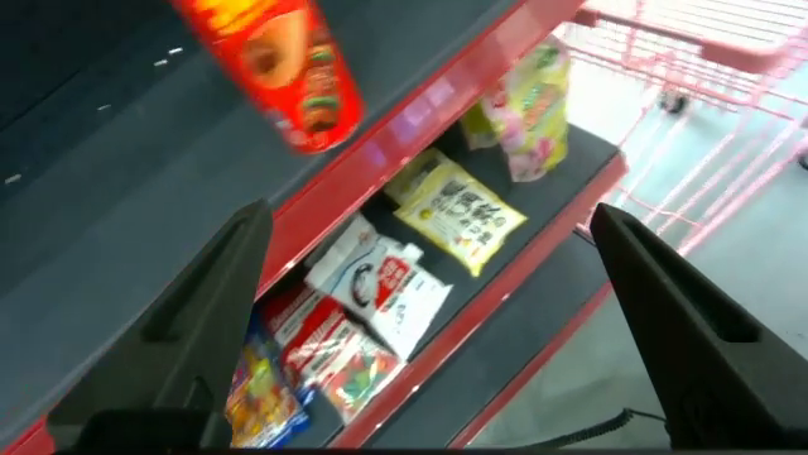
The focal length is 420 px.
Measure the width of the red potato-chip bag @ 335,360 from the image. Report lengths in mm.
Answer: 138 mm
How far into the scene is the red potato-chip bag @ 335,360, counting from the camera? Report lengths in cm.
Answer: 65.0 cm
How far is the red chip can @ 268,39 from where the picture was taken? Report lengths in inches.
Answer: 9.3 in
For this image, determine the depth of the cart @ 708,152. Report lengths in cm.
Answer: 117.8 cm
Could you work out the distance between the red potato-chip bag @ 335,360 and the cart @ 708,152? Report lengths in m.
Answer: 1.191 m
